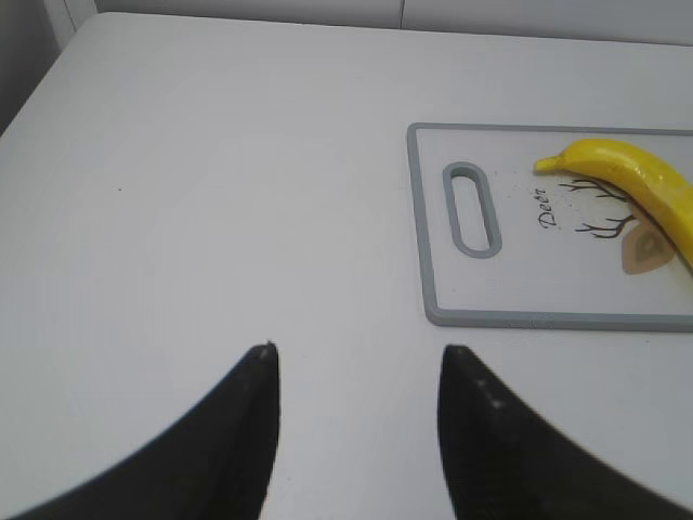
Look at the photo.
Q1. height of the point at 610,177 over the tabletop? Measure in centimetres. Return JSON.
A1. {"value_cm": 2.3}

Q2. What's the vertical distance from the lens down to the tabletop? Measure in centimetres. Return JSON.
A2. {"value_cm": 33.7}

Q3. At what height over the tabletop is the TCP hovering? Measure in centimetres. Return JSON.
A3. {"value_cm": 22.4}

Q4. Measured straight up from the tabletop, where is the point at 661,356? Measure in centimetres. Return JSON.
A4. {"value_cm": 0.0}

